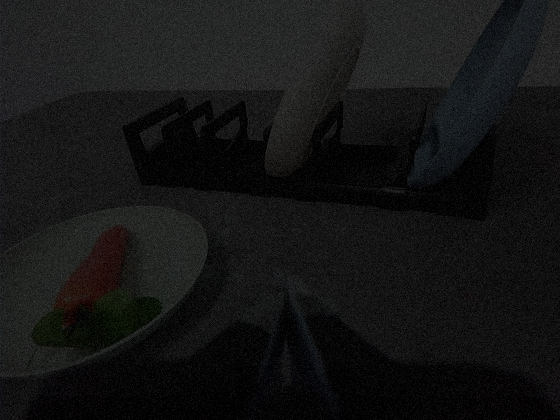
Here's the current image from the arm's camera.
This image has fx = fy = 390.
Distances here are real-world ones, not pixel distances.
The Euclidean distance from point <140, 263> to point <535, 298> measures thirty-two centimetres.
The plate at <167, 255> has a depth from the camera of thirty-six centimetres.
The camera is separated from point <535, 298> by twenty-eight centimetres.
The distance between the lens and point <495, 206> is thirty-seven centimetres.
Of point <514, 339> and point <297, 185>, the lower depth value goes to point <514, 339>.
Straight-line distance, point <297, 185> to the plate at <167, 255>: fifteen centimetres.
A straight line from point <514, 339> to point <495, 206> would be sixteen centimetres long.
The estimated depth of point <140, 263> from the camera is thirty-six centimetres.
